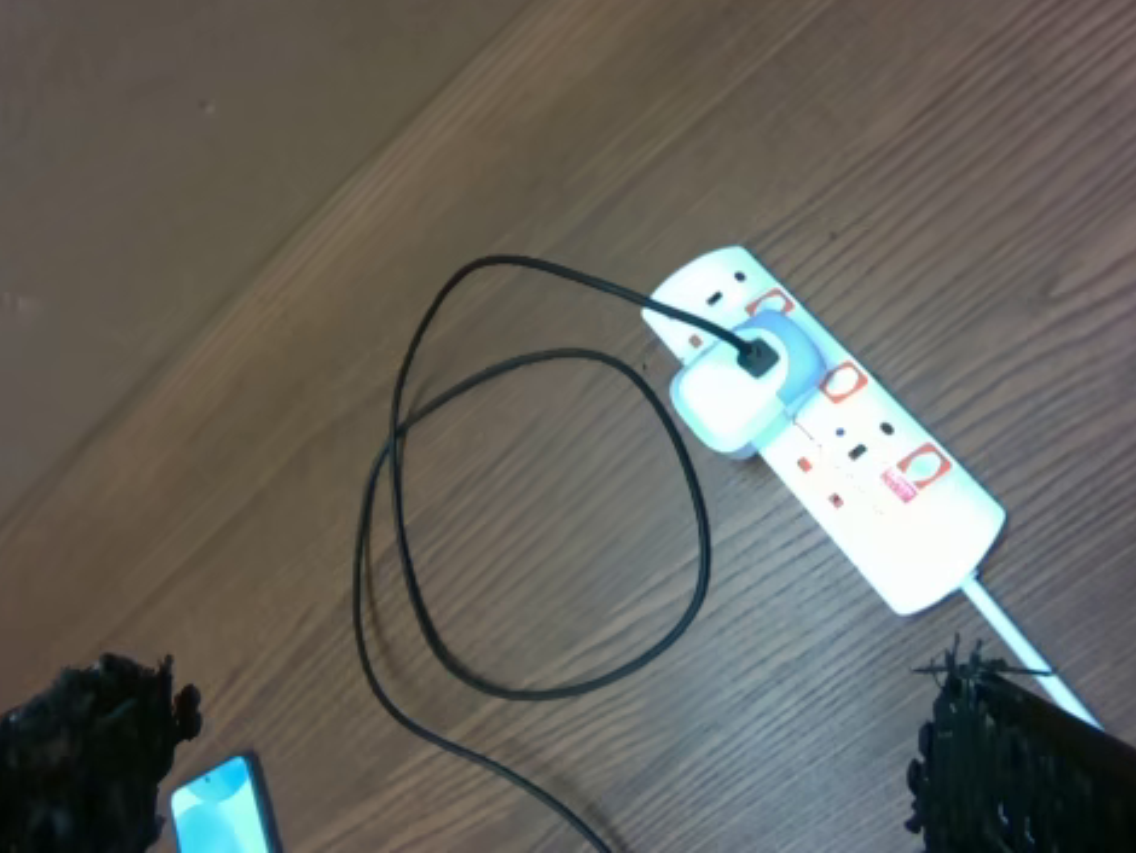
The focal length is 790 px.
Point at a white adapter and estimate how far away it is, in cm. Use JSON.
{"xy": [905, 511], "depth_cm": 35.5}
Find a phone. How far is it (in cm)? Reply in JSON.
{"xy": [221, 815], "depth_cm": 49.5}
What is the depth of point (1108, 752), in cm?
7.0
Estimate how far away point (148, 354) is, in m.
0.62
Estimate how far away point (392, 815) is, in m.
0.46
